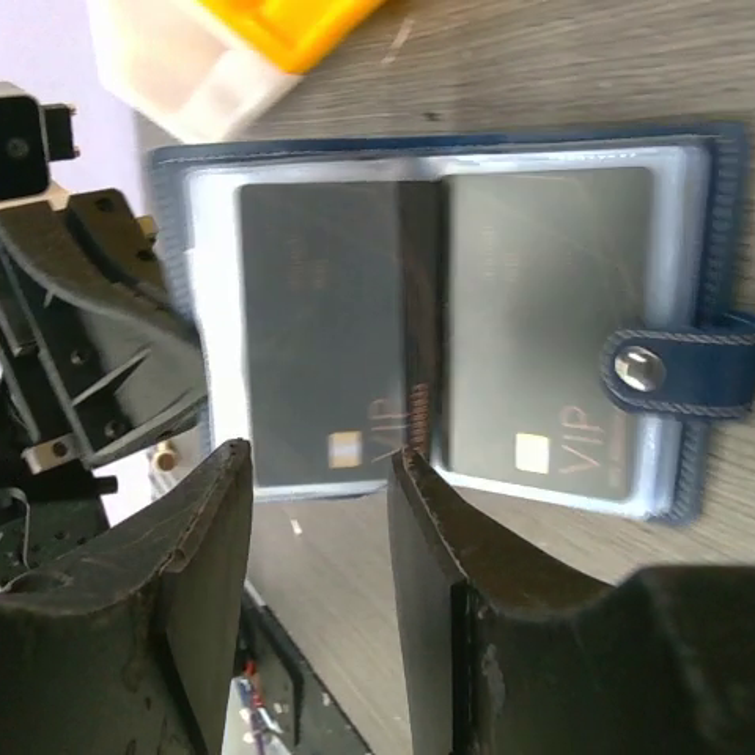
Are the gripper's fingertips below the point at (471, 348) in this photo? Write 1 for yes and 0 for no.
1.
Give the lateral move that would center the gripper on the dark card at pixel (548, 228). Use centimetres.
5.9 centimetres right, roughly.
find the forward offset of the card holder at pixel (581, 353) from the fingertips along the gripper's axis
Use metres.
0.039 metres forward.
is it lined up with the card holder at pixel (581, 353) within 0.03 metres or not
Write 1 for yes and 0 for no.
0
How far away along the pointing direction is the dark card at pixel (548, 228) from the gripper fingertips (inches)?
The dark card at pixel (548, 228): 2.4 inches.
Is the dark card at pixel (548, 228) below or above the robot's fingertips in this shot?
The dark card at pixel (548, 228) appears above the robot's fingertips in the shot.
